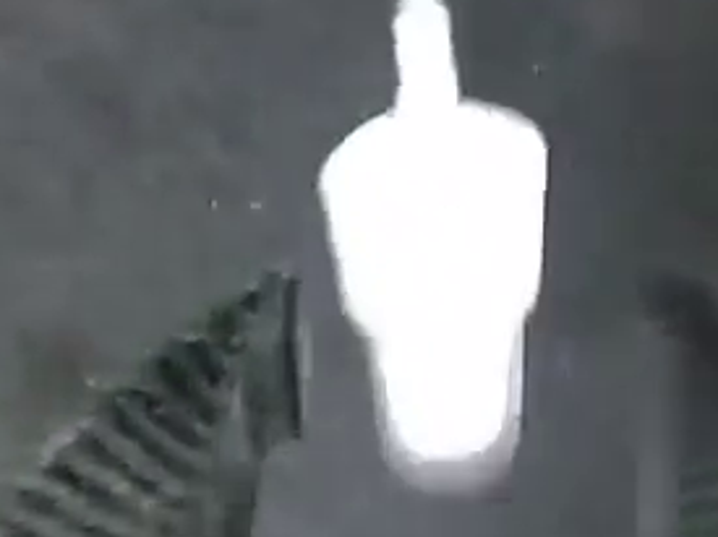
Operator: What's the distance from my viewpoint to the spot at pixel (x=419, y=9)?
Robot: approximately 6.3 in
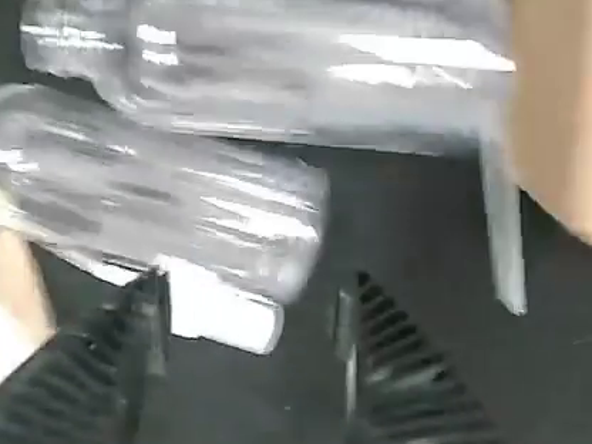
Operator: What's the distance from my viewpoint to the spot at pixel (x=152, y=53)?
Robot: approximately 6.7 in
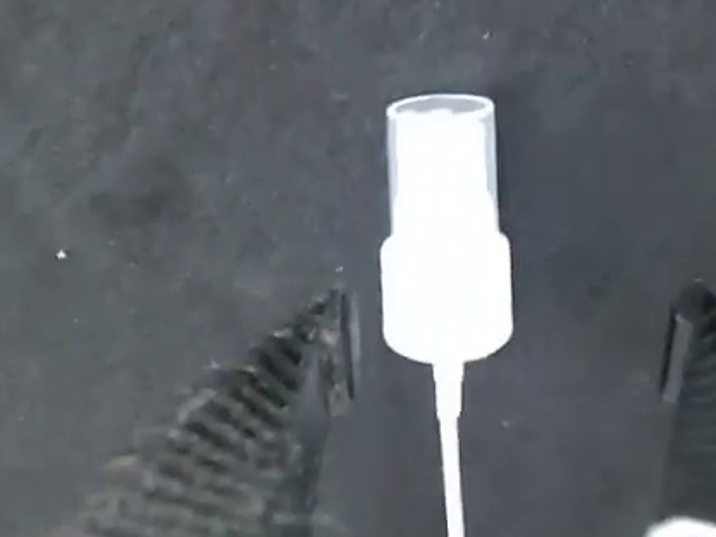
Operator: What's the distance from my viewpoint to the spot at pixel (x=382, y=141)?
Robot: approximately 5.4 in
